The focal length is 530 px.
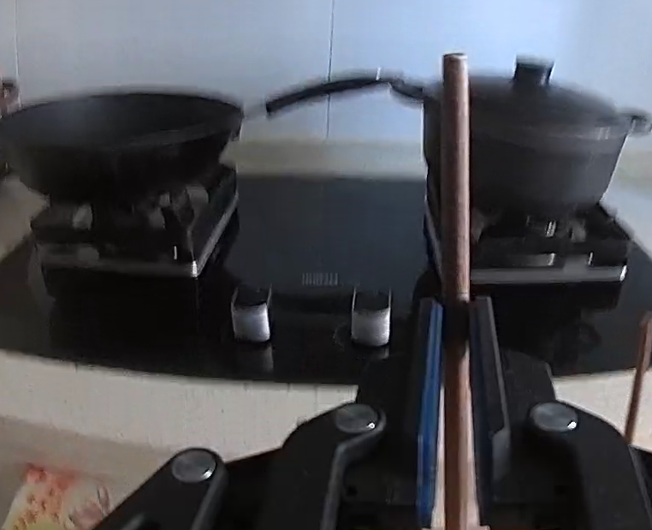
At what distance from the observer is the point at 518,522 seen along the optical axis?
0.073m

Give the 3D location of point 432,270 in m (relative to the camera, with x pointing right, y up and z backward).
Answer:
(0.113, -0.007, -0.558)

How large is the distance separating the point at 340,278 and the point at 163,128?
0.315 meters

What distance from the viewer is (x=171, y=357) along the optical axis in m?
0.439

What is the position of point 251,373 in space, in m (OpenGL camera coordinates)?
(-0.063, -0.088, -0.423)

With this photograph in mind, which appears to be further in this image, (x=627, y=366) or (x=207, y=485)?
(x=627, y=366)

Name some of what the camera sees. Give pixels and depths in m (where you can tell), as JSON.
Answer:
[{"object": "black gas hob", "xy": [319, 254], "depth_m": 0.589}, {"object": "wok", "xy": [114, 136]}, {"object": "brown wooden chopstick", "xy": [455, 223], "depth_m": 0.136}, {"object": "lidded pot", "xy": [525, 136], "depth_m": 0.447}]

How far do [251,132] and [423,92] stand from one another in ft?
1.328

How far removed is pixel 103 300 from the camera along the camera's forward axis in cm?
50.8

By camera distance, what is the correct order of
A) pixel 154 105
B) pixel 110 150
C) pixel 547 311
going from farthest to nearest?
pixel 154 105 > pixel 547 311 > pixel 110 150

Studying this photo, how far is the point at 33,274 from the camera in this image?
0.544 meters

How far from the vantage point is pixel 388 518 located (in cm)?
7.4

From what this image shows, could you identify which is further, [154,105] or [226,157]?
[226,157]

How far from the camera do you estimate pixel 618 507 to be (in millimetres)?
60

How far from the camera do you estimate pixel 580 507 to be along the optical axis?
6.2 cm

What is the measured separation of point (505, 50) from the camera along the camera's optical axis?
0.759 metres

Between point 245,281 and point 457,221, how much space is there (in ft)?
1.391

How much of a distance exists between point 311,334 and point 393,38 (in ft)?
1.712
